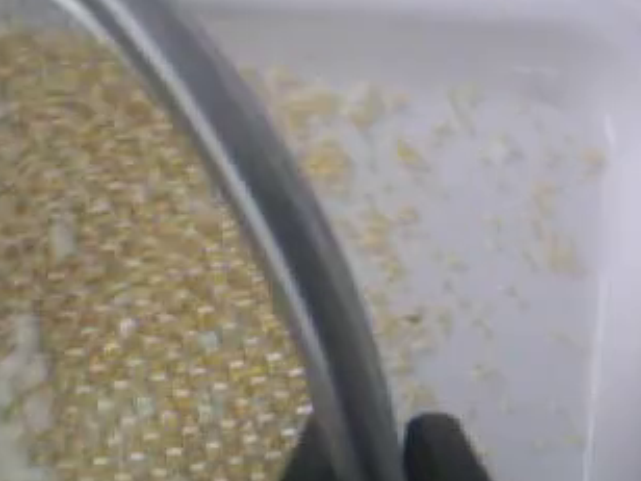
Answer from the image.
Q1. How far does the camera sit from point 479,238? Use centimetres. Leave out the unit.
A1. 20.2

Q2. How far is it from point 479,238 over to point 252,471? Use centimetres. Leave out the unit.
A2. 8.7

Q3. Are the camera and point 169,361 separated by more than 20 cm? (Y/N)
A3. N.

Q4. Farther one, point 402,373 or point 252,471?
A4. point 402,373

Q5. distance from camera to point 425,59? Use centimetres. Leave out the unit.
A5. 20.2

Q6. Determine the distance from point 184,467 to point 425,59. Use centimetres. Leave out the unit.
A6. 10.3

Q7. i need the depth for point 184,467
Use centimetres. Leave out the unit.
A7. 13.1

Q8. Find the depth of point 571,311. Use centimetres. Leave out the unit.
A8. 20.2

